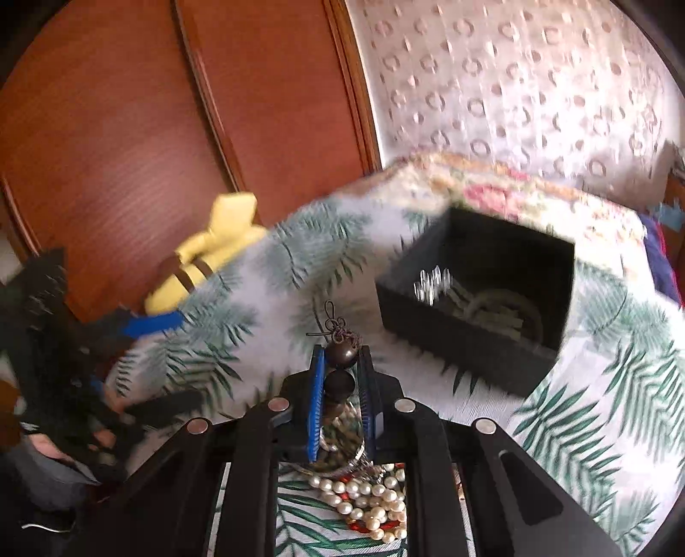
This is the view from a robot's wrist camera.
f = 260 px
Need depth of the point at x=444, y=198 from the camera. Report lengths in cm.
Estimated at 92.2 cm.
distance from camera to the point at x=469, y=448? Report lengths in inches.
I'd say 2.5 in.
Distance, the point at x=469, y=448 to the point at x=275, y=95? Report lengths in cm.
Straight line: 107.5 cm.
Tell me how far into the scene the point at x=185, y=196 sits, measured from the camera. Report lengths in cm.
That's 69.7 cm.
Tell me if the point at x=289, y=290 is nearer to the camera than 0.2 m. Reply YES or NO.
NO
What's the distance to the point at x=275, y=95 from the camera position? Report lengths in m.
Around 0.762 m.
